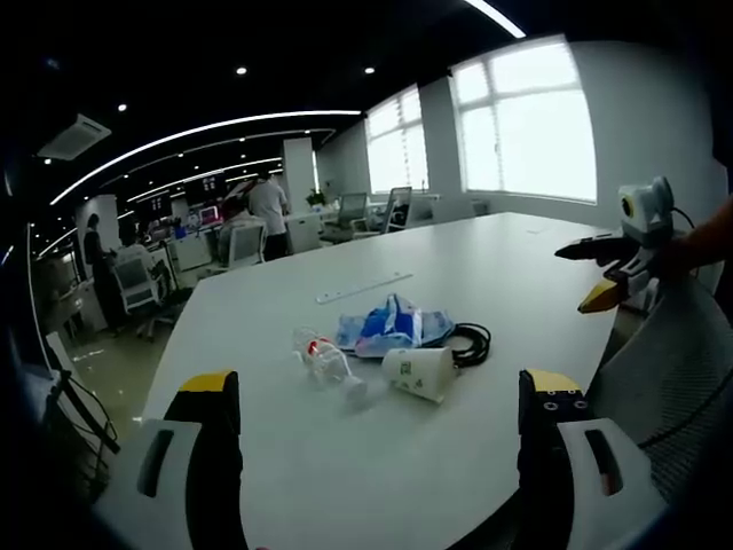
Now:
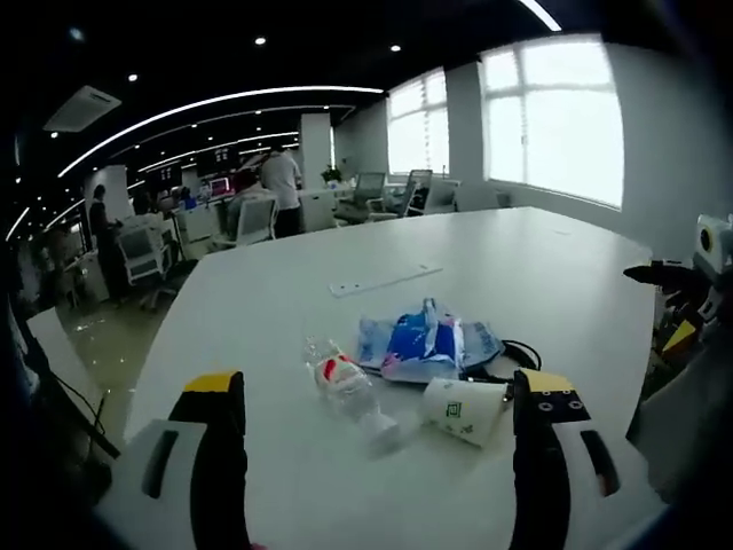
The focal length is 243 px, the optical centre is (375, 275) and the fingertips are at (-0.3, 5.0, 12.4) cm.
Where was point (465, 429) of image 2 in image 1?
[417, 384]
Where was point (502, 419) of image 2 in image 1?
[455, 382]
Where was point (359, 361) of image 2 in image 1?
[337, 344]
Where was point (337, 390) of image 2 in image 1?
[319, 362]
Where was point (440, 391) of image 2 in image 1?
[395, 356]
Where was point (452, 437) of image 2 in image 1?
[412, 395]
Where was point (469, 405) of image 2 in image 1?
[417, 363]
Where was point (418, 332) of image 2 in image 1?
[384, 320]
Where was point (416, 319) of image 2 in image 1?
[383, 311]
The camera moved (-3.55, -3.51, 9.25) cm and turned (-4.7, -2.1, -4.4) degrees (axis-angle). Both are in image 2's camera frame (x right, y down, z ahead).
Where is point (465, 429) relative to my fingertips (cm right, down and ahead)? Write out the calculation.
Same point in image 1: (417, 384)
Lens distortion: too large to triangulate
Depth by eye ≈ 18.8 cm
Right of the camera ≈ 8.7 cm
Down from the camera ≈ 14.9 cm
From the fingertips = (right, down, depth) − fingertips = (8.7, 14.9, 18.8) − (-0.3, 5.0, 12.4) = (9.0, 9.9, 6.4) cm
Between the fingers? no
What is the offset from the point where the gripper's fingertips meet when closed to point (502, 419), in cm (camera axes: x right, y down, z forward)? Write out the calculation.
Same point in image 1: (455, 382)
Lens distortion: too large to triangulate
Depth by eye ≈ 22.2 cm
Right of the camera ≈ 15.1 cm
Down from the camera ≈ 17.3 cm
From the fingertips = (right, down, depth) − fingertips = (15.1, 17.3, 22.2) − (-0.3, 5.0, 12.4) = (15.4, 12.3, 9.8) cm
Between the fingers? no
